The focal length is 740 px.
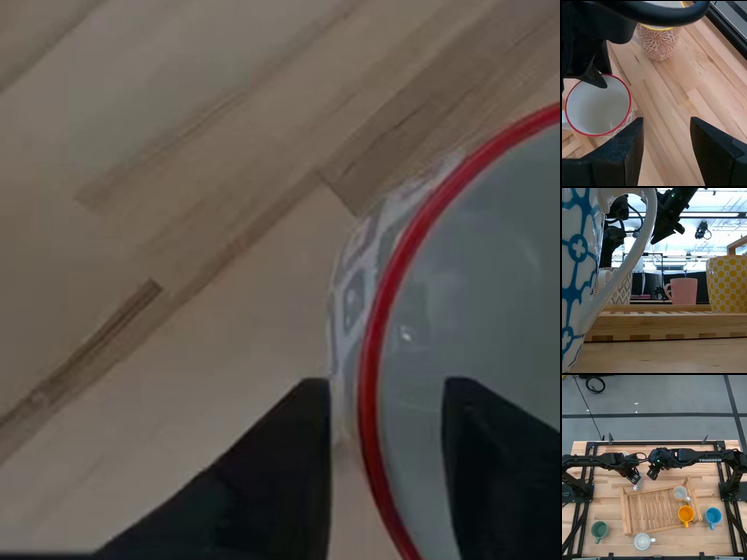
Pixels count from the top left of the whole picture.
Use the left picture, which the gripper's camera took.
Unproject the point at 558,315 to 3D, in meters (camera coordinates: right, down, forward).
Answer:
(0.059, 0.007, 0.151)

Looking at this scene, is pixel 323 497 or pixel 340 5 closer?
pixel 323 497

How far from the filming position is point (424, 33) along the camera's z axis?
0.660 feet

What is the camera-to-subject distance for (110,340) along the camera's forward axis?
0.201 m

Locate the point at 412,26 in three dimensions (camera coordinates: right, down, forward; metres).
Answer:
(0.037, -0.070, 0.201)

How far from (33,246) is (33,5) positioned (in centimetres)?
6.2

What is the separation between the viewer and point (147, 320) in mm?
201

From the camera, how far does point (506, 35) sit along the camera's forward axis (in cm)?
20.3

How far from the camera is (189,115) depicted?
0.198 meters

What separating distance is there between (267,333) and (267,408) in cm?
2.1

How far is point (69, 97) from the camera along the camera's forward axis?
19.5 centimetres

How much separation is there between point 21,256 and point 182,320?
0.045 metres

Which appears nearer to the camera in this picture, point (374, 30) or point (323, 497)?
point (323, 497)

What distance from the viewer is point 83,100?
196 mm

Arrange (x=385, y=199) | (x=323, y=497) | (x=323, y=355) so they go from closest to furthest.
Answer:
(x=323, y=497) → (x=385, y=199) → (x=323, y=355)

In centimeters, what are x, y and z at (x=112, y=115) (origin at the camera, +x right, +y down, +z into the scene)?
(-4.3, -4.3, 19.7)

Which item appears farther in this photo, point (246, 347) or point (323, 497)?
point (246, 347)

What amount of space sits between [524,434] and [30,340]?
0.491 feet

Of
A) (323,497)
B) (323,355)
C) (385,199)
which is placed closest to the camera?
(323,497)

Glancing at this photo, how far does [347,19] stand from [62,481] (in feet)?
0.481

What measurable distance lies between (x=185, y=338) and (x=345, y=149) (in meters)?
0.067

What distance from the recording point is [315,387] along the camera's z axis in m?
0.100

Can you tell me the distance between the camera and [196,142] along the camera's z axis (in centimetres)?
19.9
